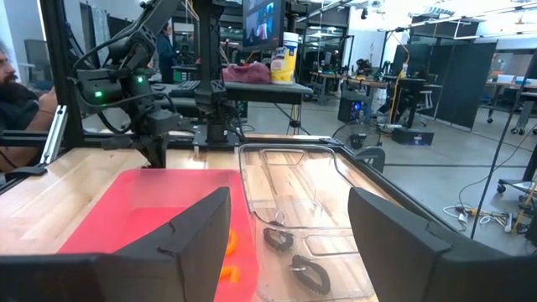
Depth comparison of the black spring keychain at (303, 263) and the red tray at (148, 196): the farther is the red tray.
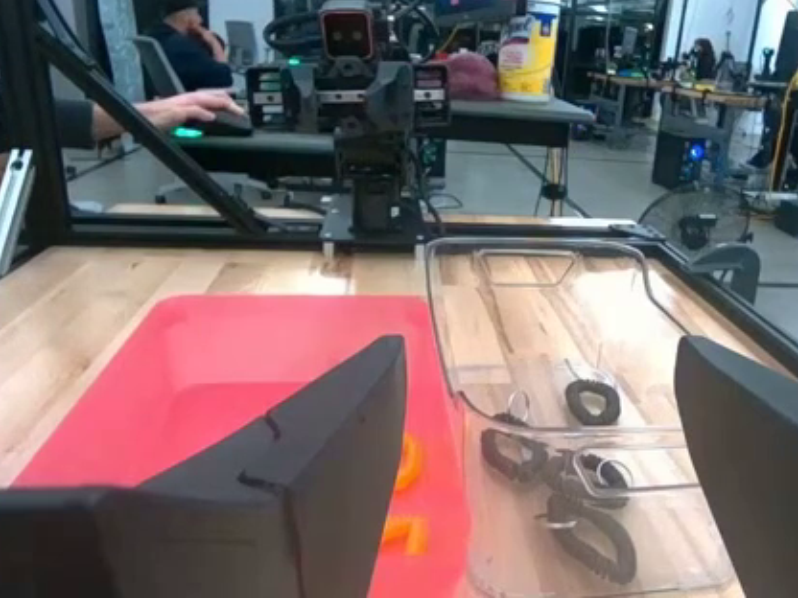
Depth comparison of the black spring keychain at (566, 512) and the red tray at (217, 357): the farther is the red tray.
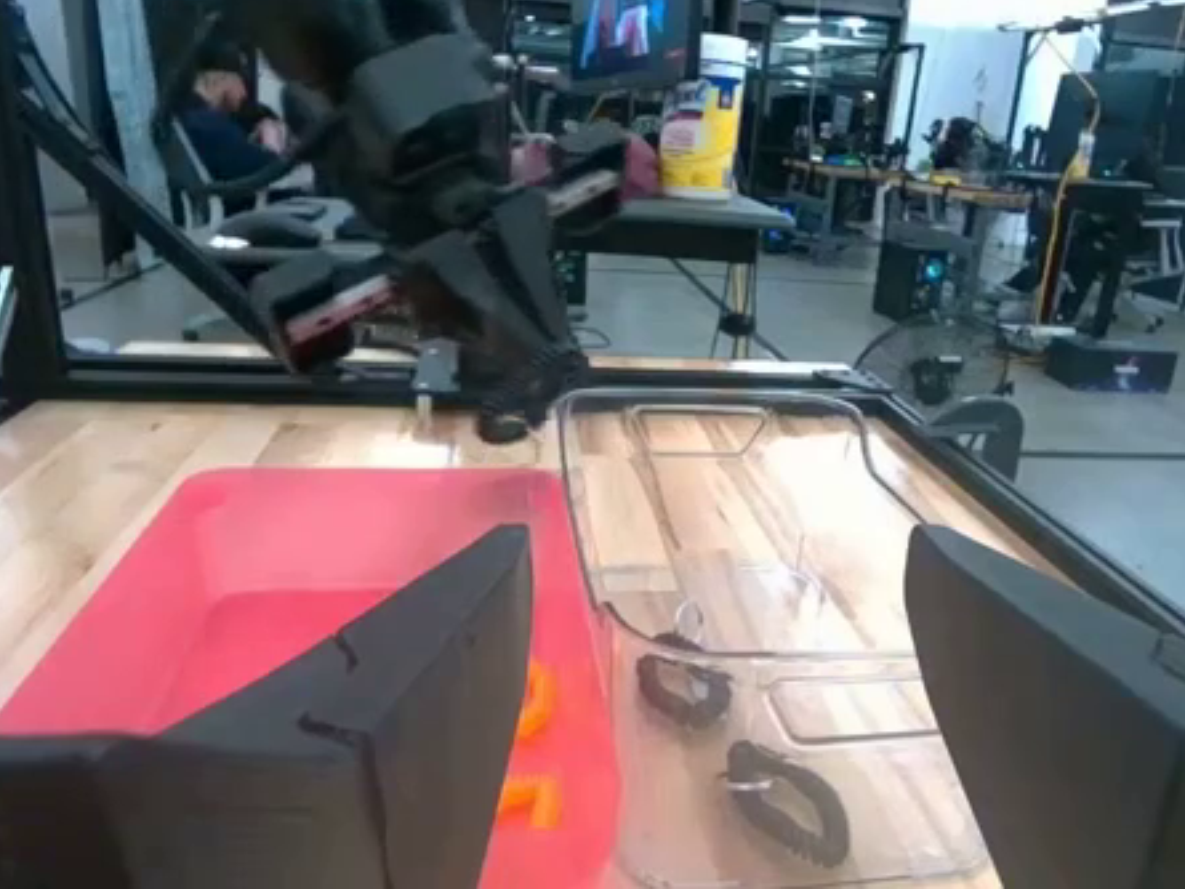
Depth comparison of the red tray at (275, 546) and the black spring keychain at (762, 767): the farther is the red tray.
